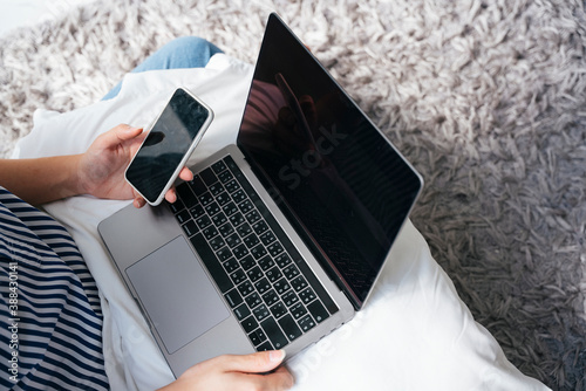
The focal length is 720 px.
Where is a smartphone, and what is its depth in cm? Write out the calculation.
Pixel: (168, 145)
Edges: (141, 194), (197, 97)
Span in pixels = √((197 − 141)² + (194 − 97)²) = 112 px
True span ≈ 14.8 cm
Depth = focal length × true span / span in pixels = 720 × 14.8 / 112 = 95.1 cm
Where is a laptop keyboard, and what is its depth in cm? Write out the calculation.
Pixel: (251, 256)
Edges: (197, 175), (300, 334)
Span in pixels = √((300 − 197)² + (334 − 175)²) = 189 px
True span ≈ 24.6 cm
Depth = focal length × true span / span in pixels = 720 × 24.6 / 189 = 93.7 cm
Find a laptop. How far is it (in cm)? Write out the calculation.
Pixel: (271, 221)
Edges: (165, 358), (359, 109)
Span in pixels = √((359 − 165)² + (358 − 109)²) = 316 px
True span ≈ 39.7 cm
Depth = focal length × true span / span in pixels = 720 × 39.7 / 316 = 90.5 cm
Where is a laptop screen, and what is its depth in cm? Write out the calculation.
Pixel: (325, 162)
Edges: (268, 19), (379, 269)
Span in pixels = √((379 − 268)² + (269 − 19)²) = 274 px
True span ≈ 32.4 cm
Depth = focal length × true span / span in pixels = 720 × 32.4 / 274 = 85.1 cm
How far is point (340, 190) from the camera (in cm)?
83.9
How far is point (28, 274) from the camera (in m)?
0.887
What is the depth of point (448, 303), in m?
0.901
